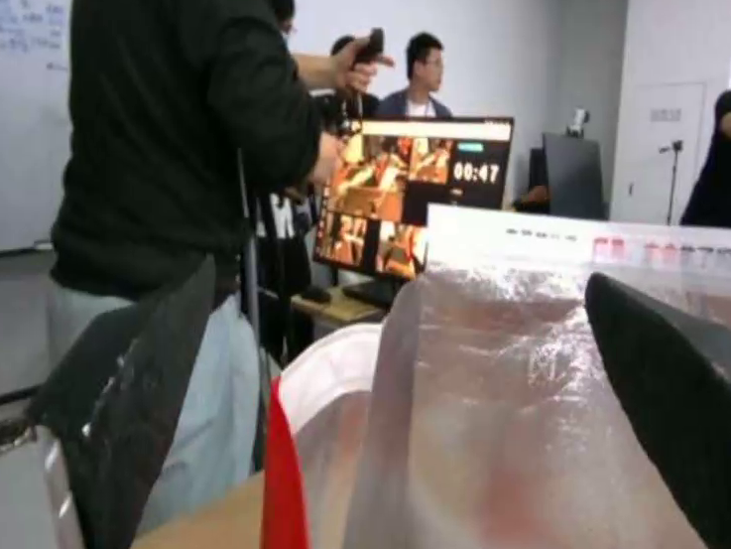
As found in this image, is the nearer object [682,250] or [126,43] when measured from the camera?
[682,250]

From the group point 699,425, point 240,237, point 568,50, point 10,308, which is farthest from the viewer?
point 568,50

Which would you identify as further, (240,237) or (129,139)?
(240,237)

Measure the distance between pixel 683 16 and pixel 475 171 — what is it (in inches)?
167.73

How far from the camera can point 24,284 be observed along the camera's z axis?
2.185 metres

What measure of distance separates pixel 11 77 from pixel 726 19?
5178mm

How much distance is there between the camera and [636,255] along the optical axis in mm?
345

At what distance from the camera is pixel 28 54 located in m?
1.971

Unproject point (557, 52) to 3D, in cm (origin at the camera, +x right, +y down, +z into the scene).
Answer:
(215.6, -187.1, 545.8)

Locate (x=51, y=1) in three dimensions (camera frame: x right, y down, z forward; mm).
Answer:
(-1326, -861, 2011)

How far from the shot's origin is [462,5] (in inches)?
165.60

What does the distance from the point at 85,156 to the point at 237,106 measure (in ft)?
0.936

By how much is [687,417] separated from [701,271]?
279mm

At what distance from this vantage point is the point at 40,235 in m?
2.068

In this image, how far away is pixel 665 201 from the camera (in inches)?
177.94

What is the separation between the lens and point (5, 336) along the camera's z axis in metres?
2.142

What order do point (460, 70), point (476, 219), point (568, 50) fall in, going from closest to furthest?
point (476, 219) < point (460, 70) < point (568, 50)

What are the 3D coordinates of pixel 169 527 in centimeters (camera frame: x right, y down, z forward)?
(-25.2, 24.3, 60.1)

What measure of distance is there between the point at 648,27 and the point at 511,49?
1259 mm

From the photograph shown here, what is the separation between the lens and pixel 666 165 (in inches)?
177.01

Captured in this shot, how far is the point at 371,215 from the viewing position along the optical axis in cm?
161.8

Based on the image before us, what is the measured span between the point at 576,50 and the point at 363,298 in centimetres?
458.3
